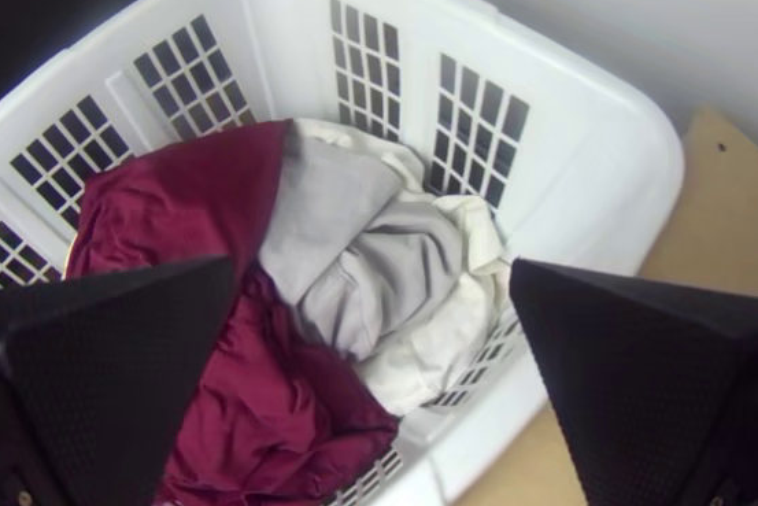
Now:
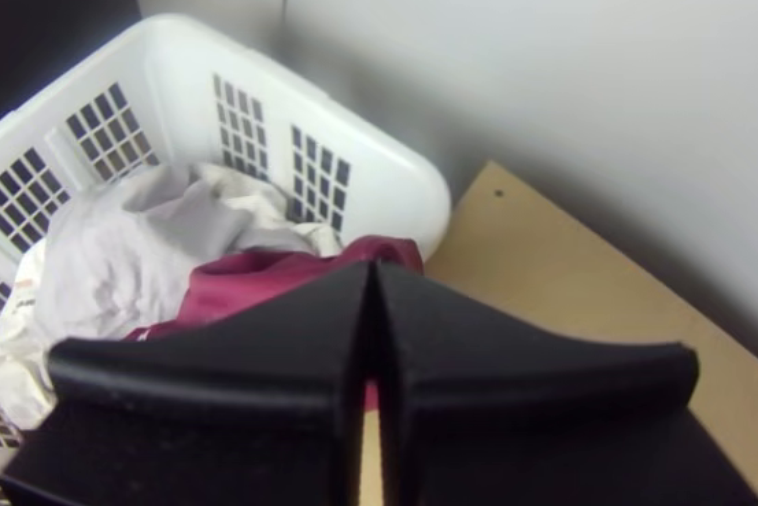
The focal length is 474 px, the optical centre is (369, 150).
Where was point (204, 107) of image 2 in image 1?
[317, 47]
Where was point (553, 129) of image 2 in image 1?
[750, 77]
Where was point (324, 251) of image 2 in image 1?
[474, 233]
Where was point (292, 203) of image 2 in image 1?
[431, 170]
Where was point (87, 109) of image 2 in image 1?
[162, 47]
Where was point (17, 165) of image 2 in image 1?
[68, 118]
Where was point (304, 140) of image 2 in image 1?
[460, 76]
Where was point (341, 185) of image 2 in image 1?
[510, 138]
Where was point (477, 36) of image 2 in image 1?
out of view
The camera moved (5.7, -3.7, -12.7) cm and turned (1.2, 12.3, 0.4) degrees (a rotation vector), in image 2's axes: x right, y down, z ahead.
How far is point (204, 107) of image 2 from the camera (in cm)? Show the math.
Match in image 1: (317, 47)
Lens distortion: small
Corrected for the turn = (317, 47) rotated by (-1.2, -12.3, -0.4) degrees = (210, 53)
Parallax in y = 53 − 107 = -54 px
Pixels from centre = 53 − 150 = -97 px
Depth = (focal length × move down − pixels from centre × move ahead) / parallax = (474 × (-3.7) − (-97) × (-12.7)) / (-54) = (-1753.8 − 1231.9) / (-54) = -2985.7 / (-54) = 55.3 cm
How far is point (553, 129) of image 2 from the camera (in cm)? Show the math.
Match in image 1: (750, 77)
Lens distortion: too large to triangulate
Depth by eye ≈ 51.8 cm
